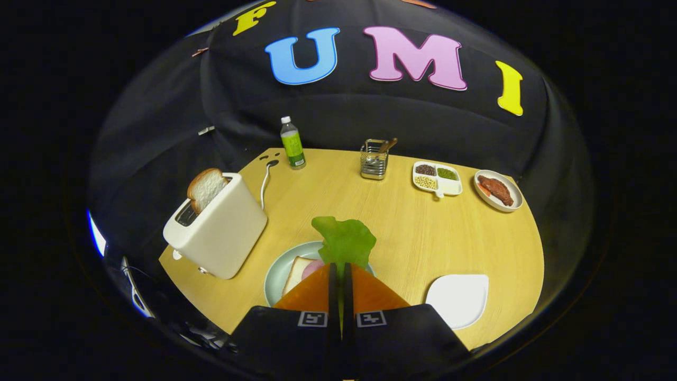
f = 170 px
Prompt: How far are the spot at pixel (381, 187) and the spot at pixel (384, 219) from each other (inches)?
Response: 5.4 in

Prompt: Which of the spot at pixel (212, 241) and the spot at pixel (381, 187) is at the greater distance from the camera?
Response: The spot at pixel (381, 187)

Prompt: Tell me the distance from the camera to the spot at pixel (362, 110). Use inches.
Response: 22.6 in

